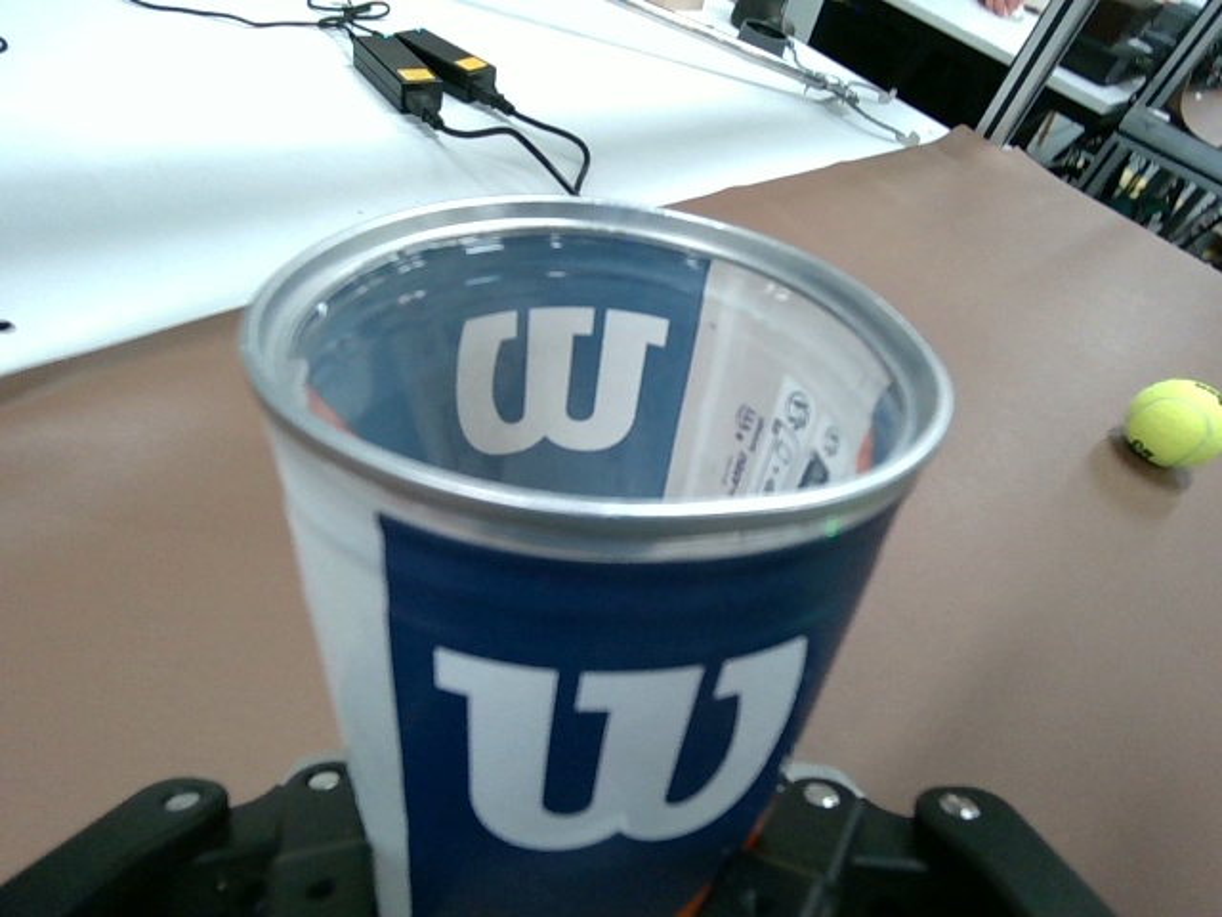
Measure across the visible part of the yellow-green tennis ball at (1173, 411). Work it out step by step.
Real span ≈ 6.4 cm
Opposite edges: (1173, 381), (1173, 465)
Span in the image = 465 − 381 = 84 px
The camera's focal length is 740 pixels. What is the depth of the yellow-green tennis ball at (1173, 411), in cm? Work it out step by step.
Depth = focal length × real span ÷ span in the image = 740 × 6.4 ÷ 84 = 56.4 cm
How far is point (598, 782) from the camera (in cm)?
7.4
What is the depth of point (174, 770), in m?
0.28
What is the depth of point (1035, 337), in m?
0.68
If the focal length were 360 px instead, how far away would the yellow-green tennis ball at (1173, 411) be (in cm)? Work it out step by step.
Depth = focal length × real span ÷ span in the image = 360 × 6.4 ÷ 84 = 27.4 cm
